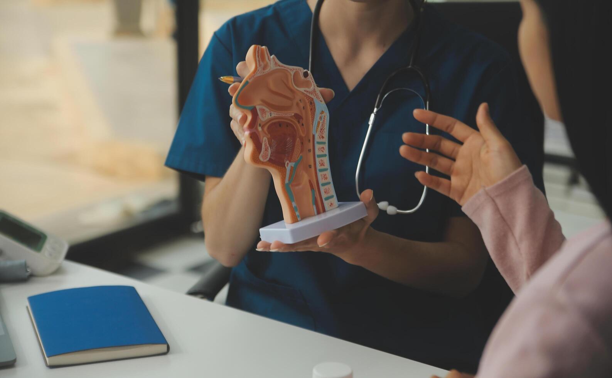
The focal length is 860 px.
A grasp on the anatomical head model requires a jaw opening of about 4.2 in.
